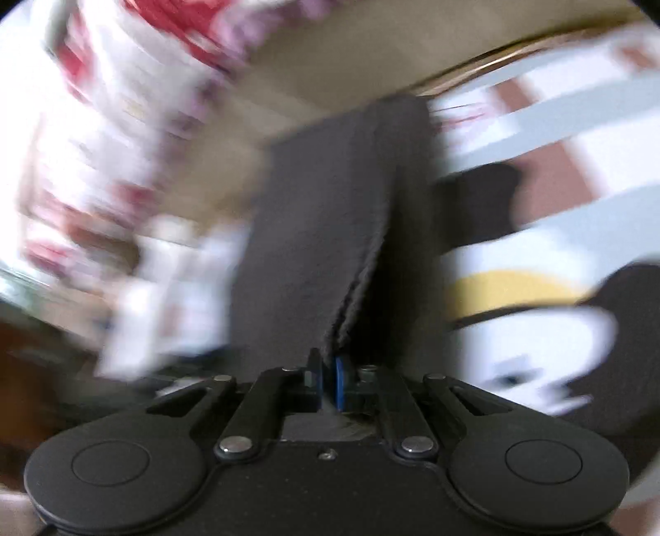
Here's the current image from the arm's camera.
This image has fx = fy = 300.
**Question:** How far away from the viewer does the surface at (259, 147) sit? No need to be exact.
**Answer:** 0.50 meters

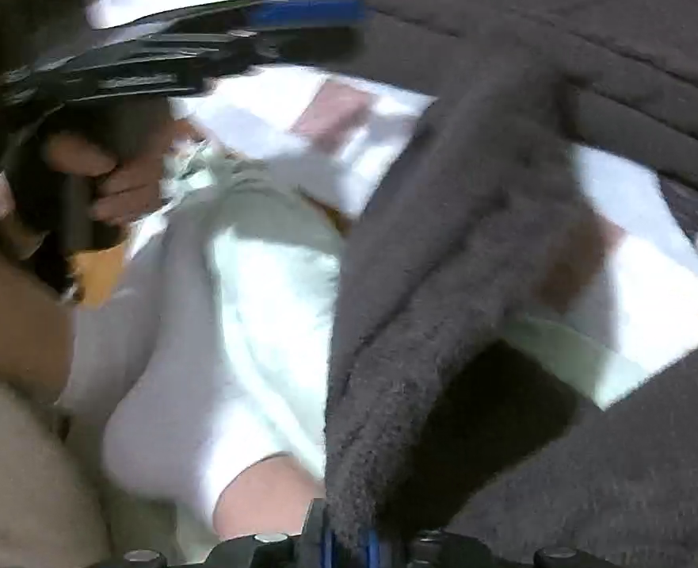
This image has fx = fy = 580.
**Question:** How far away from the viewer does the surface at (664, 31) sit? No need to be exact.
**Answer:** 0.30 meters

